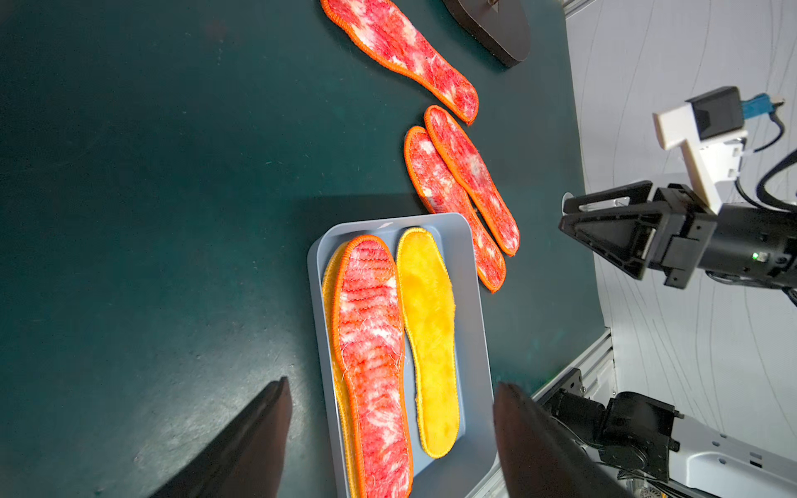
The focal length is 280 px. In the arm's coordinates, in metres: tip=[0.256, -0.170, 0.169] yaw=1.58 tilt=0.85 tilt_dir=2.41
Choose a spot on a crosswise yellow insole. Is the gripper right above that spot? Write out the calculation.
Crosswise yellow insole: pixel (424, 284)
Spot straight below the gripper: (271, 330)
Gap right in the image ≈ 0.151 m
Gap up in the image ≈ 0.032 m
Image right, in the arm's axes = (cos(yaw), sin(yaw)) = (cos(1.58), sin(1.58)) = (-0.009, 1.000)
Image up, in the arm's axes = (-sin(yaw), cos(yaw)) = (-1.000, -0.009)
Move = gap right × image right + gap up × image up = 0.151 × (-0.009, 1.000) + 0.032 × (-1.000, -0.009) = (-0.033, 0.151) m
New position = tip + move = (0.256, -0.170) + (-0.033, 0.151) = (0.223, -0.019) m
Length of the move = √((-0.033)² + 0.151²) = 0.155 m
Lined up (within 0.02 m)? 0.155 ≥ 0.02, so no
